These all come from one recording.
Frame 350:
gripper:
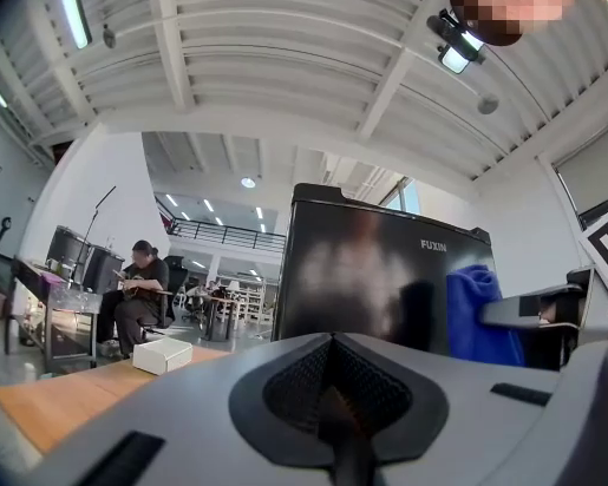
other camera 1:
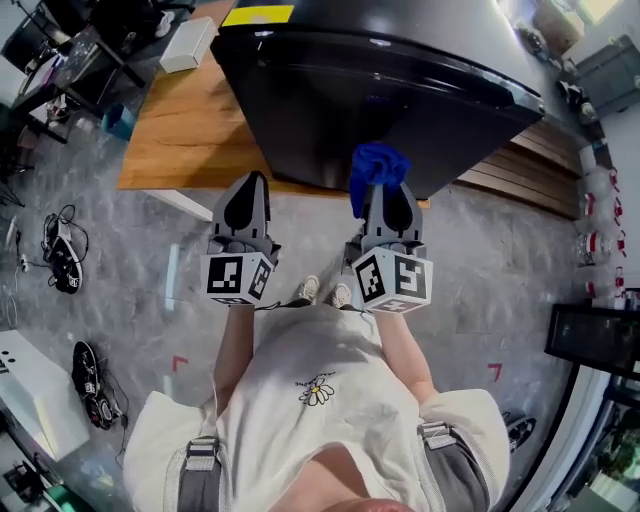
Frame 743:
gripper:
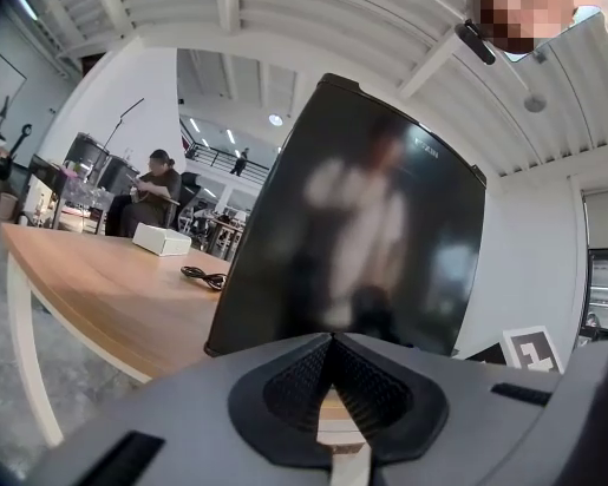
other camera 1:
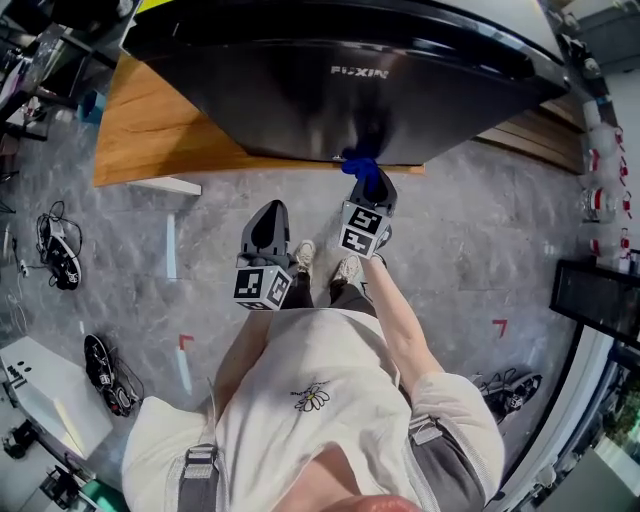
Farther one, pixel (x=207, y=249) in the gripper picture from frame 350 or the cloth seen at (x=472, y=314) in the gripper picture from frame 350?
pixel (x=207, y=249) in the gripper picture from frame 350
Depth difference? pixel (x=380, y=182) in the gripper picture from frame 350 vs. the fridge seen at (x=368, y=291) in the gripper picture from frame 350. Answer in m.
4.82 m
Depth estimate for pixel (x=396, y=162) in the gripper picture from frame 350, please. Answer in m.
1.74 m
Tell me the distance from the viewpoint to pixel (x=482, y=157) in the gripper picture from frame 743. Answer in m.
1.52 m
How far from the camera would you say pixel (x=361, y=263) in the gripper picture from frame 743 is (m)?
0.22 m
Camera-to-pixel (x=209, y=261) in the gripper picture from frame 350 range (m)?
5.67 m
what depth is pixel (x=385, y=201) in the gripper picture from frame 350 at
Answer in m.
5.39 m
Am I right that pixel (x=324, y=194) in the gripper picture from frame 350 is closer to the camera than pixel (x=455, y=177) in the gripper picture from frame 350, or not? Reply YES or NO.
YES
